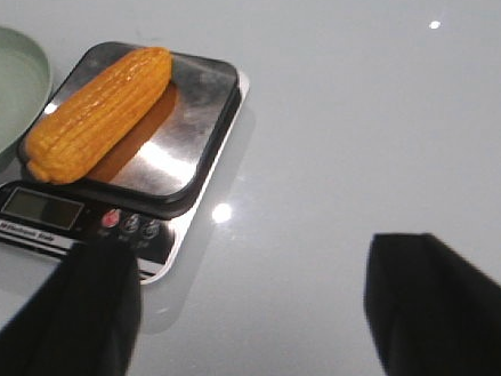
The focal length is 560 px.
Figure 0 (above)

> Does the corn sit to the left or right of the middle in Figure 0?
left
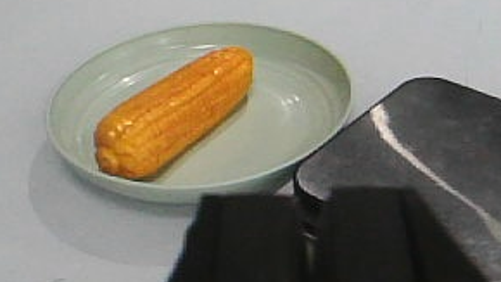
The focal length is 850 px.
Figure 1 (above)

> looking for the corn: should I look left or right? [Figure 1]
left
